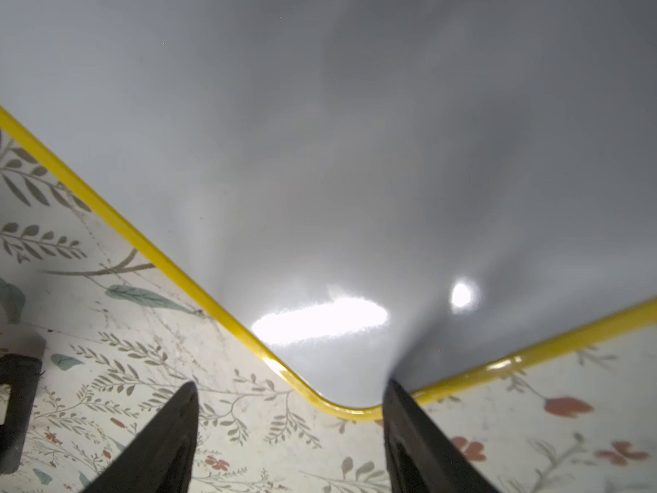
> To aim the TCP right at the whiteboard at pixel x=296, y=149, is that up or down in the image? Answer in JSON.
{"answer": "up"}
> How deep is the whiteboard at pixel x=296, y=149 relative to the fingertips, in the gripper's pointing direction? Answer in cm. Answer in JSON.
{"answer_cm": 0.8}
